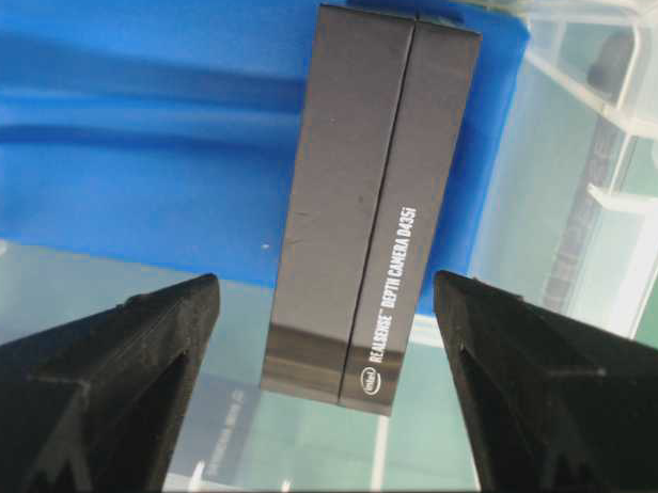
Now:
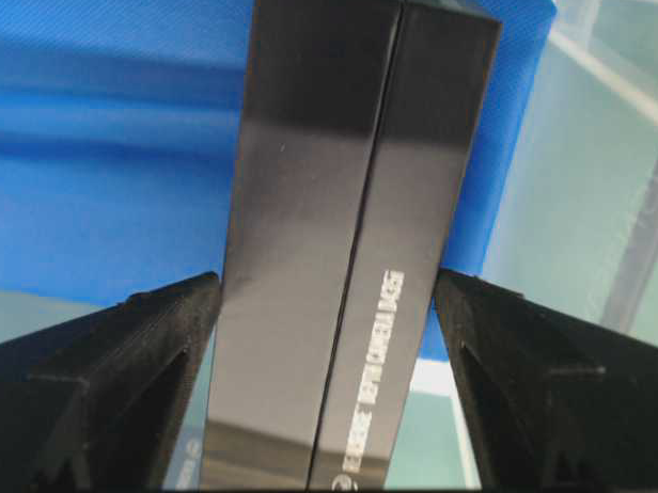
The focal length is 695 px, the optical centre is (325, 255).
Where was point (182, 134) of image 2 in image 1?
[244, 128]
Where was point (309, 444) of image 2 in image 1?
[345, 342]
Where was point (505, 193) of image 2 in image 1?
[494, 177]
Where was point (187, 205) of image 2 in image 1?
[246, 183]
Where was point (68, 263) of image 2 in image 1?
[151, 228]
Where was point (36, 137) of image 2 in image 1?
[132, 128]
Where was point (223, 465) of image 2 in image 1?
[281, 362]
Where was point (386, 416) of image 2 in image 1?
[400, 323]
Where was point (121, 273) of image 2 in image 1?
[191, 237]
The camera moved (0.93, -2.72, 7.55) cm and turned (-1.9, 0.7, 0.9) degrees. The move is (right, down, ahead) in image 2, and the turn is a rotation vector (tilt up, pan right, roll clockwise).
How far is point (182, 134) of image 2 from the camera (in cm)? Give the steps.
Same point in image 1: (244, 128)
Lens distortion: small
Without the rotation = (244, 128) rotated by (1.9, -0.7, -0.9) degrees = (233, 105)
Disparity in x = 233 − 182 = 51 px
Pixels from centre = 233 − 325 = -92 px
Depth = (focal length × move right − pixels from centre × move ahead) ÷ disparity = (695 × 0.93 − (-92) × 7.55) ÷ 51 = (646.35 − (-694.6)) ÷ 51 = 1340.95 ÷ 51 = 26.3 cm
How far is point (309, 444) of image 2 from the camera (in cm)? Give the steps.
Same point in image 1: (345, 342)
Lens distortion: small
Without the rotation = (345, 342) rotated by (1.9, -0.7, -0.9) degrees = (338, 318)
Disparity in y = 318 − 444 = -126 px
Pixels from centre = 318 − 255 = 63 px
Depth = (focal length × move down − pixels from centre × move ahead) ÷ disparity = (695 × (-2.72) − 63 × 7.55) ÷ (-126) = (-1890.4 − 475.65) ÷ (-126) = -2366.05 ÷ (-126) = 18.8 cm
